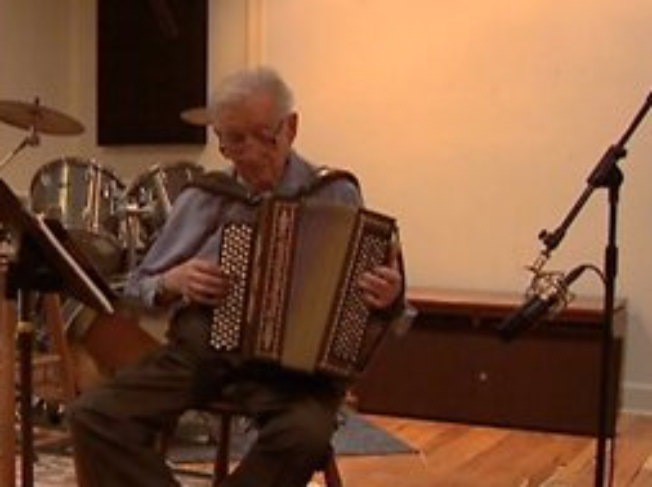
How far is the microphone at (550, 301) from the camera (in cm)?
251.4
